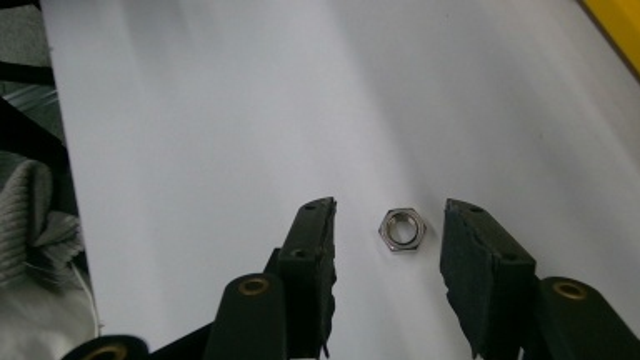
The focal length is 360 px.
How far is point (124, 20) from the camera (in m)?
0.263
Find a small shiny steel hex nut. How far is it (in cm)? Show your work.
Position in the image: (400, 214)
Edge pixels: (392, 250), (412, 210)
Apparent size = √((412 - 392)² + (250 - 210)²) = 45 px
True size ≈ 2.3 cm
Distance = focal length × true size / apparent size = 360 × 2.3 / 45 = 18.4 cm
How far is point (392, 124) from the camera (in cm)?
20.5
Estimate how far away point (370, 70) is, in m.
0.217
